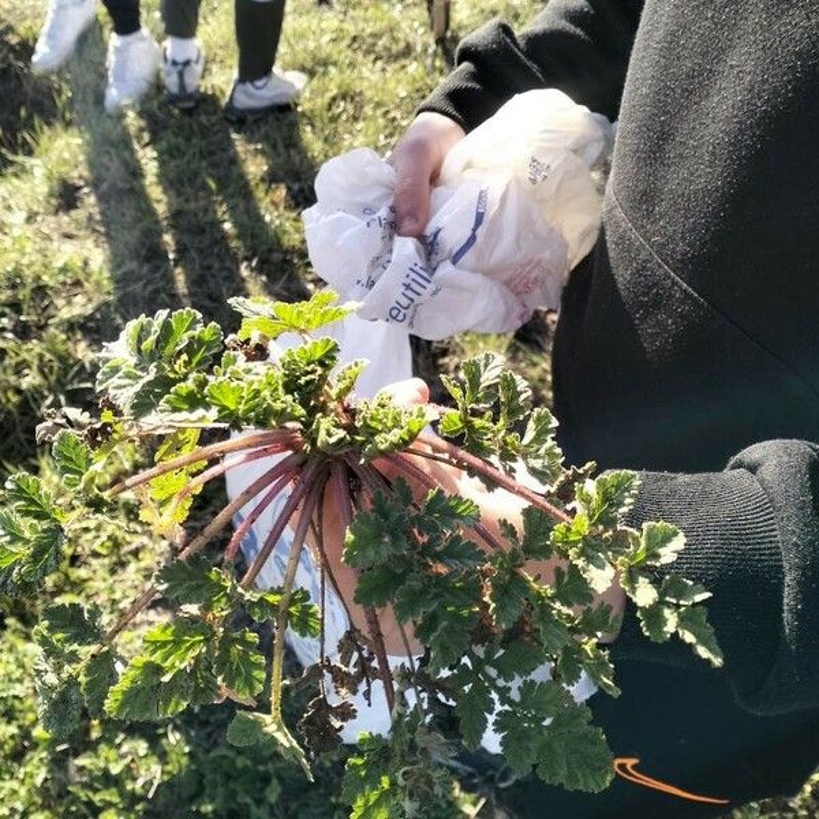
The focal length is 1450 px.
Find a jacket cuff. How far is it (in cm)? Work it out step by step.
Pixel: (721, 569)
Opposite edges: (702, 477), (745, 706)
Size in pixels = √((745 - 702)² + (706 - 477)²) = 233 px
Physical size ≈ 10.7 cm
Distance from the camera = focal length · physical size / size in pixels = 1450 · 10.7 / 233 = 66.6 cm
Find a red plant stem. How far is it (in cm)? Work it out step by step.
Pixel: (369, 612)
Opposite edges: (336, 464), (391, 713)
Size in pixels = √((391 - 336)² + (713 - 464)²) = 255 px
Physical size ≈ 10.5 cm
Distance from the camera = focal length · physical size / size in pixels = 1450 · 10.5 / 255 = 59.7 cm
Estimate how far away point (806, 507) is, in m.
0.657
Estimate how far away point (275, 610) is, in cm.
57.6
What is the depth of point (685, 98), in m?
0.751
